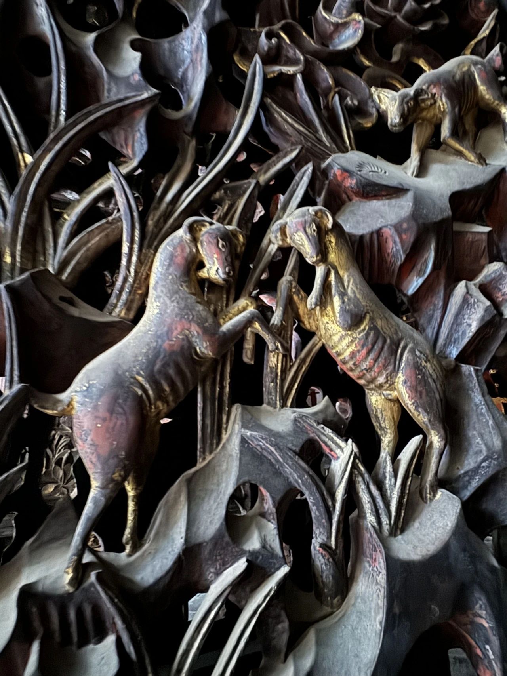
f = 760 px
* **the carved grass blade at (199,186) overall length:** 14.1 cm.
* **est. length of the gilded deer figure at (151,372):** 16.5 cm.
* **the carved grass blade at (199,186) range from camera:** 36.9 cm.
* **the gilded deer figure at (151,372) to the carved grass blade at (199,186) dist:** 10.5 cm.
